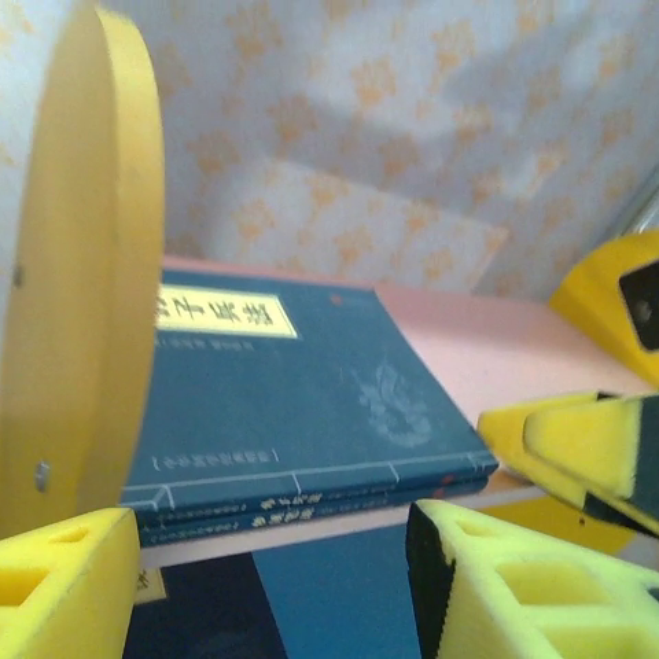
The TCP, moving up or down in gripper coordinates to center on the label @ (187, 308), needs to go 0.03 m down.
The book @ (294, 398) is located 0.14 m from the end effector's fingertips.
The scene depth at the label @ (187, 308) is 0.25 m.
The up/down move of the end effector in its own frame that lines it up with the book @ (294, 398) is 0.06 m down.
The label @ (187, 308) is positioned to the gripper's left.
